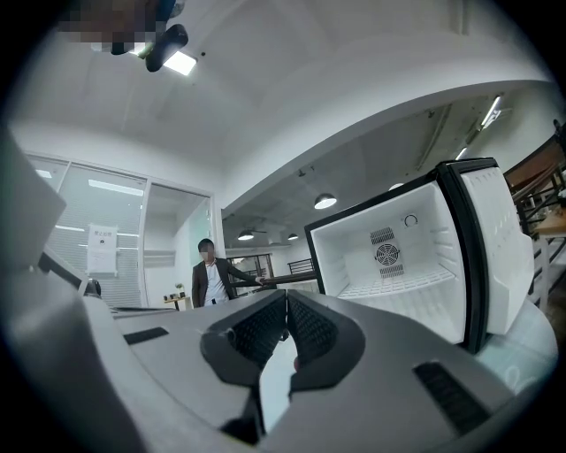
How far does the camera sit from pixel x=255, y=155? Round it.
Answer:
Roughly 170 cm.
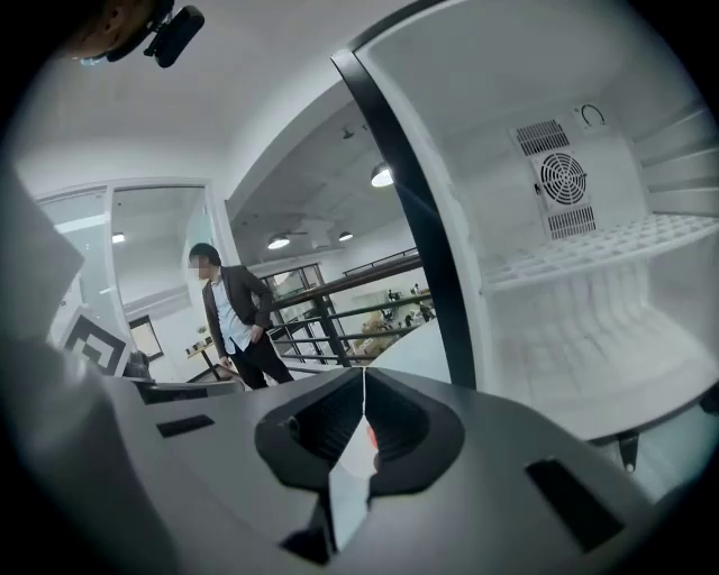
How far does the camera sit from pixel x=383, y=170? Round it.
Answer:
Roughly 204 cm.
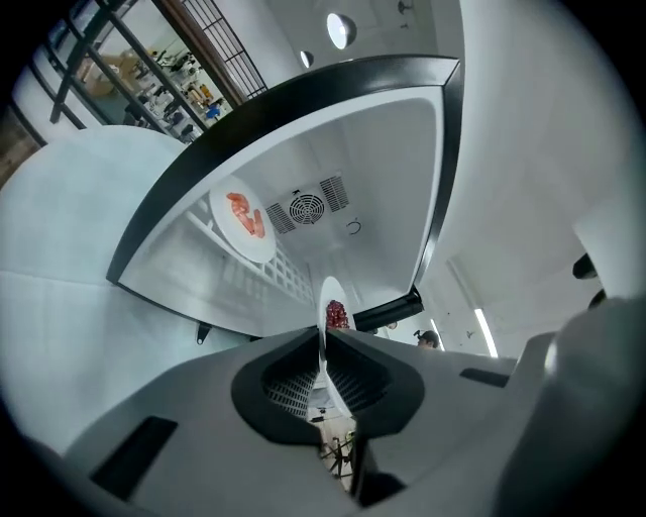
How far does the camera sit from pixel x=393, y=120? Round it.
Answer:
Roughly 10 cm.
